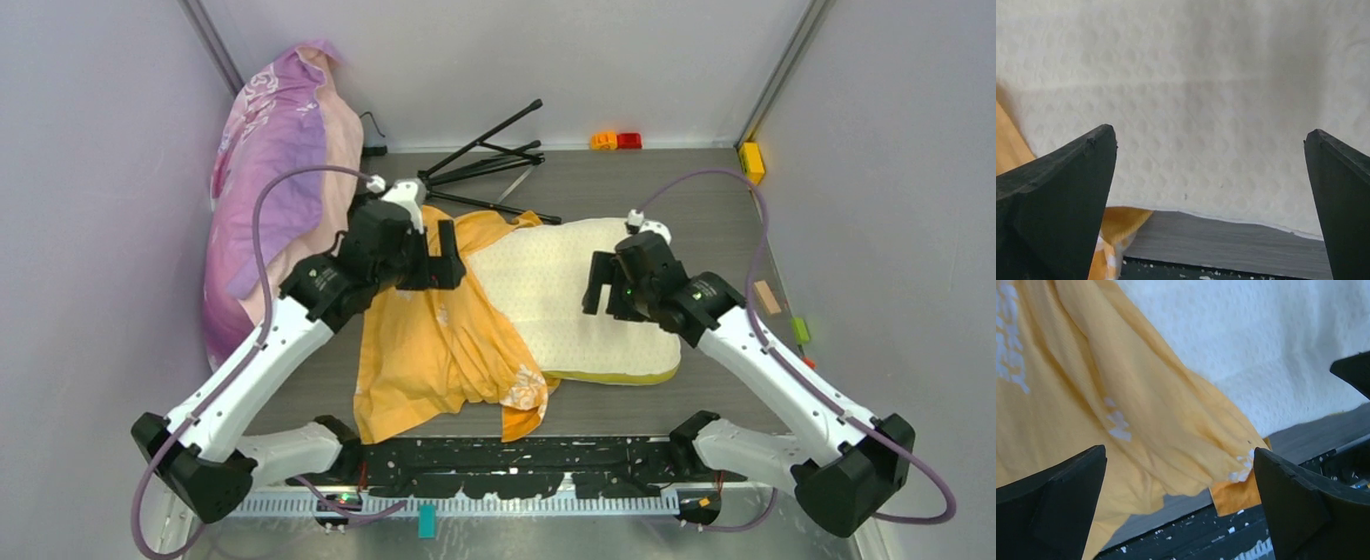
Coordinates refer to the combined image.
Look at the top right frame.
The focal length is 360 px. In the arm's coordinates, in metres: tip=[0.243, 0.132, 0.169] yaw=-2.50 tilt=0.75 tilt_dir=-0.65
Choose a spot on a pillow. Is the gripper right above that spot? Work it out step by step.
Pillow: pixel (1218, 32)
Going straight down, the gripper lands at: (1240, 104)
Error right in the image: about -0.014 m
Error up in the image: about 0.045 m
Image right, in the arm's axes = (cos(yaw), sin(yaw)) = (cos(-2.50), sin(-2.50)) = (-0.801, -0.598)
Image up, in the arm's axes = (-sin(yaw), cos(yaw)) = (0.598, -0.801)
Move = error right * image right + error up * image up = -0.014 * (-0.801, -0.598) + 0.045 * (0.598, -0.801) = (0.038, -0.028) m
New position = tip + move = (0.243, 0.132) + (0.038, -0.028) = (0.281, 0.104) m
Length of the move = sqrt(0.038^2 + (-0.028)^2) = 0.047 m
Lined up (within 0.02 m)? 0.047 >= 0.02, so no
